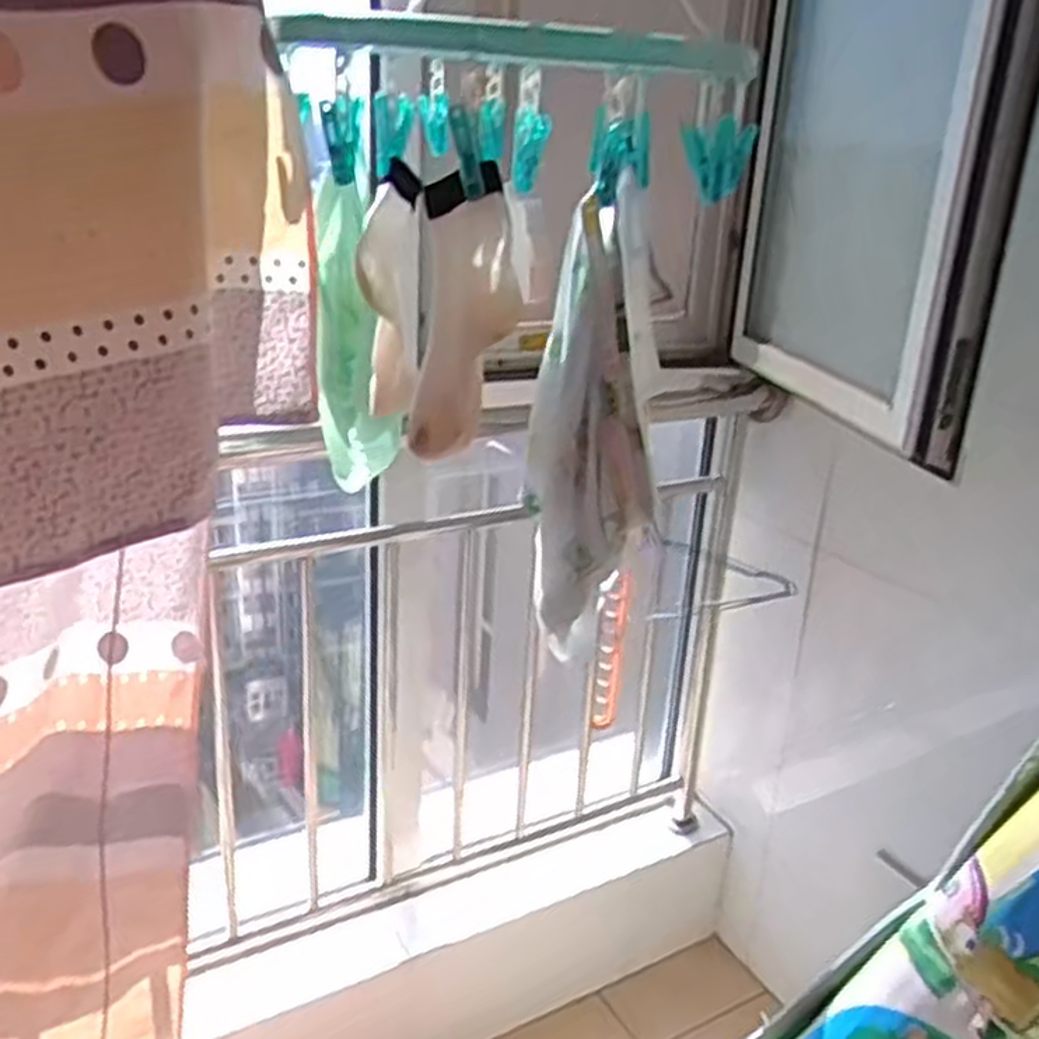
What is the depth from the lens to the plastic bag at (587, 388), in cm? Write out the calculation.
Opposite edges: (590, 189), (580, 657)
True size across the line of sight ~ 33.0 cm
Apparent size = sqrt((590 - 580)**2 + (657 - 189)**2) = 468 px
Focal length ~ 980 px
Depth = focal length * true size / apparent size = 980 * 33.0 / 468 = 69.1 cm
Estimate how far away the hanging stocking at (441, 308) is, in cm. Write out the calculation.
Opposite edges: (400, 159), (429, 459)
True size across the line of sight ~ 21.4 cm
Apparent size = sqrt((429 - 400)**2 + (459 - 159)**2) = 301 px
Depth = focal length * true size / apparent size = 980 * 21.4 / 301 = 69.7 cm
